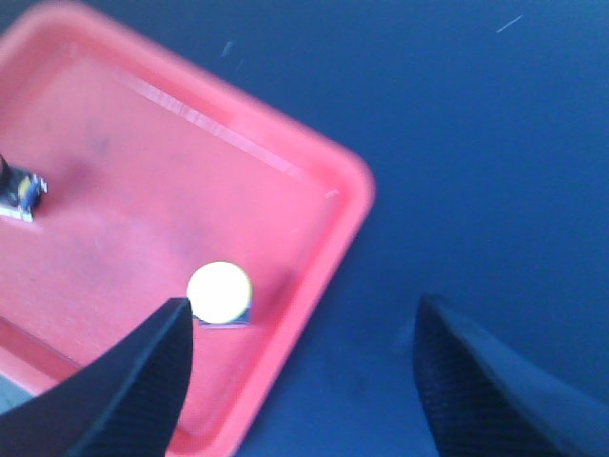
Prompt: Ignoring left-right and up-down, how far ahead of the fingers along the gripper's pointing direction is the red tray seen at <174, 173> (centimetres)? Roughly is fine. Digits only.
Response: 28

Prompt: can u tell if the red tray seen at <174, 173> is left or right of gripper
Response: left

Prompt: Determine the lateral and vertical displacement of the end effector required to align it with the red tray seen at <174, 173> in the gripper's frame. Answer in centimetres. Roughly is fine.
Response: 11 left, then 4 down

